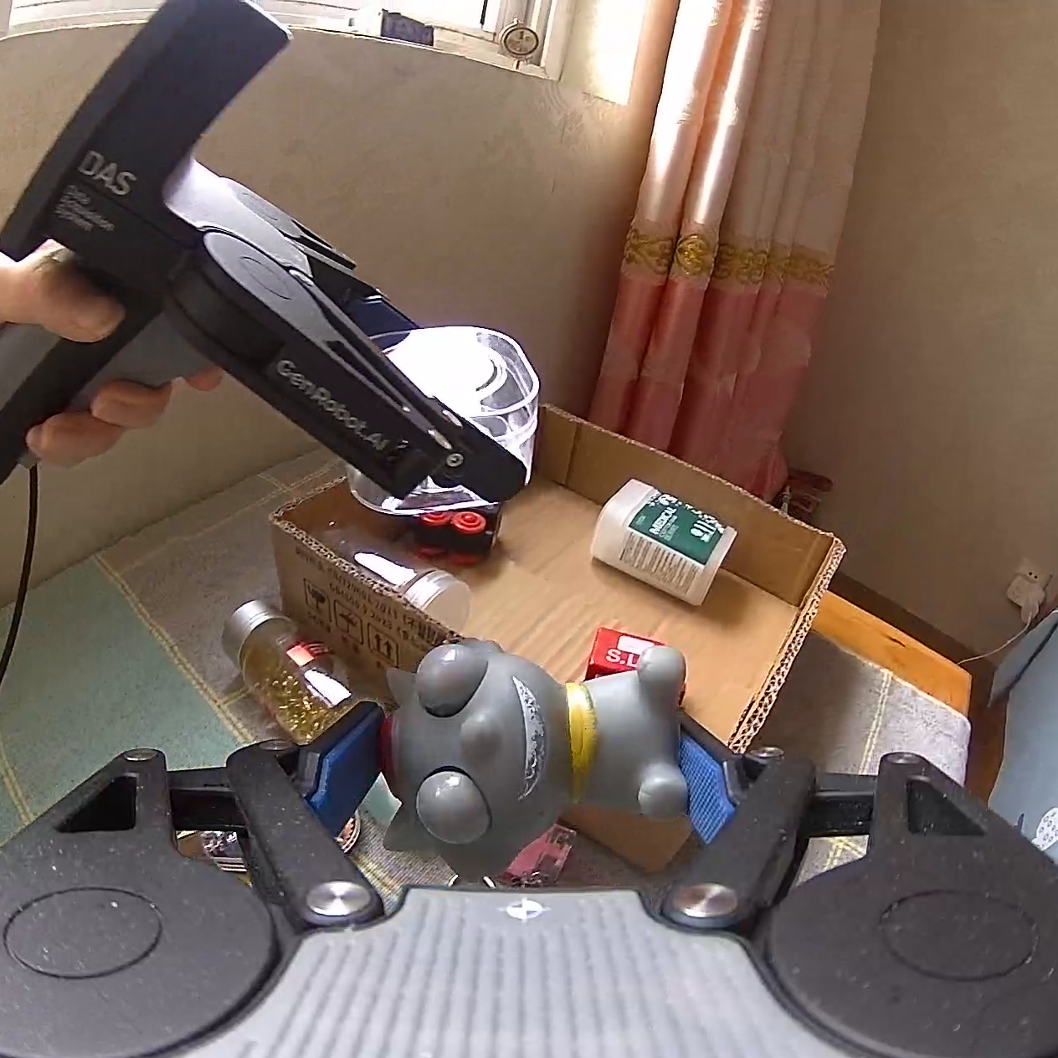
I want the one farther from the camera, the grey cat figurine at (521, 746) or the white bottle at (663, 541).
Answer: white bottle
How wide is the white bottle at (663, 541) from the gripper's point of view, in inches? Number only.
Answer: 3
